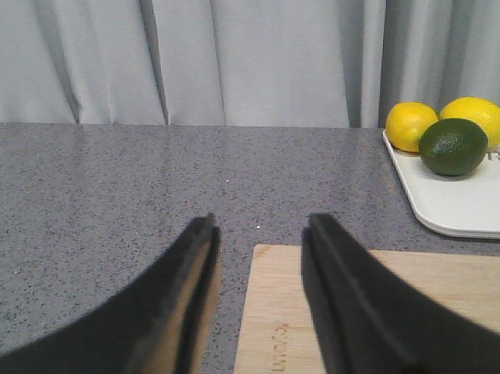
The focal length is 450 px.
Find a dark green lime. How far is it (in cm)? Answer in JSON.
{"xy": [452, 146], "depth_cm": 49.4}
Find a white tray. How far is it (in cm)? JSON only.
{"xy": [498, 197], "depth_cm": 48.2}
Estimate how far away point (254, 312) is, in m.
0.311
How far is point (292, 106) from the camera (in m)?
0.687
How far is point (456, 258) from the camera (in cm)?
36.5
